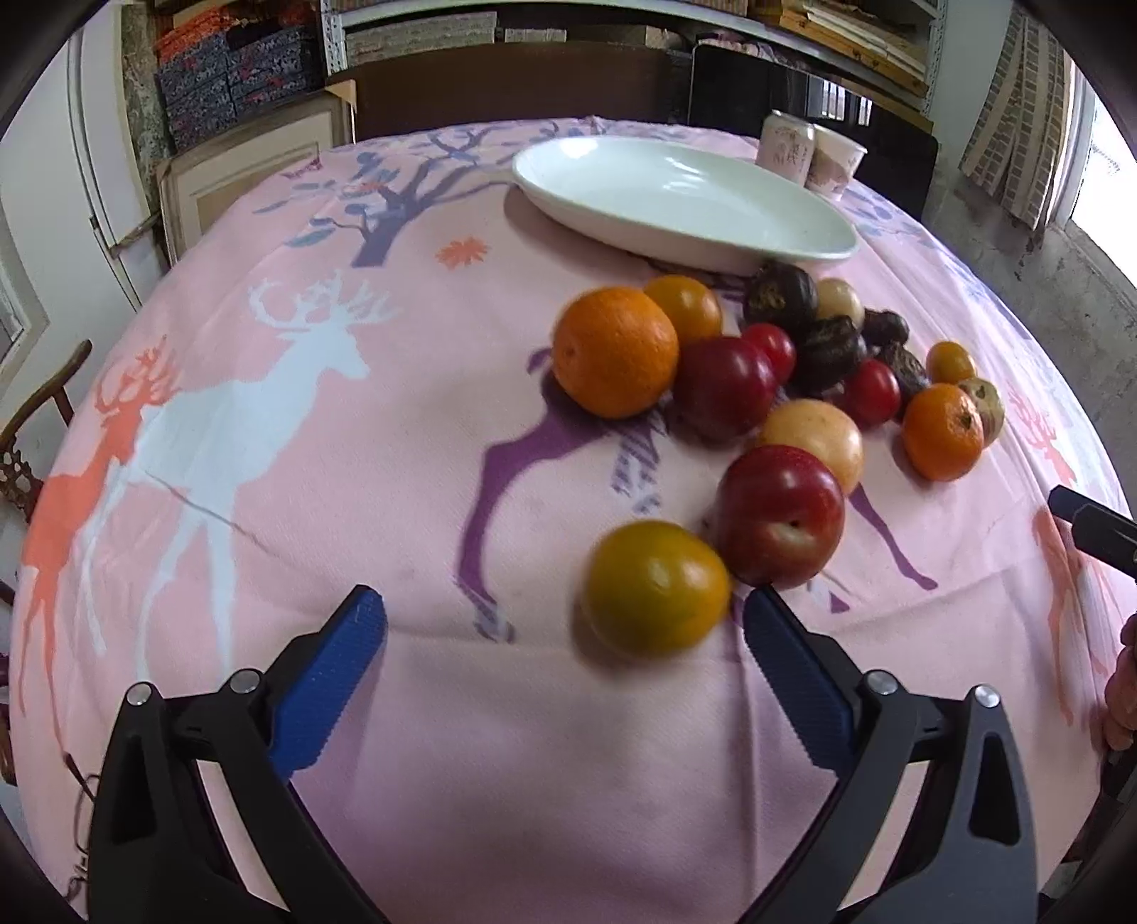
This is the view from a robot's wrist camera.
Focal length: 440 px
How wide is the orange fruit near (613, 341) where the fingers would close on it? (in centimetres) Tell me briefly. 4.4 cm or so.
Say the depth of the yellow fruit near (657, 588). (in centimetres) Tell me briefly. Close to 9.3 cm.
Depth reading at the orange fruit near (613, 341)? (in centimetres) Tell me briefly. About 13.4 cm.
Determine whether the white plate or the pink deer-print cloth is closer to the camera. Answer in a sentence. That would be the pink deer-print cloth.
